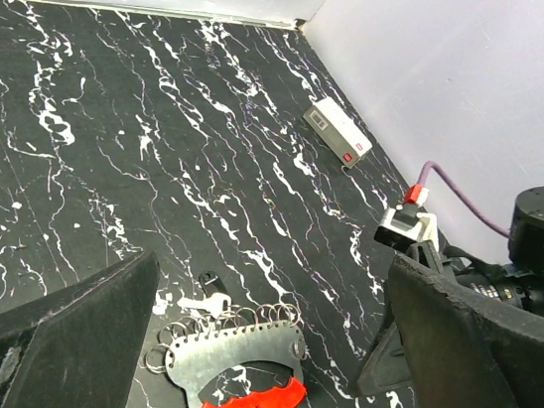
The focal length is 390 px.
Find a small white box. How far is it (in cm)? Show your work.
Position in the image: (328, 119)
Opposite edges: (314, 104), (362, 158)
Apparent size = sqrt((362 - 314)^2 + (158 - 104)^2) = 72 px
True size: about 11.4 cm
Depth = focal length * true size / apparent size = 390 * 11.4 / 72 = 61.8 cm
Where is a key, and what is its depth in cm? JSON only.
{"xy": [215, 304], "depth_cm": 38.0}
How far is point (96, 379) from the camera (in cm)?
9.9
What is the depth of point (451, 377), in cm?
9.5
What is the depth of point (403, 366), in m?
0.30
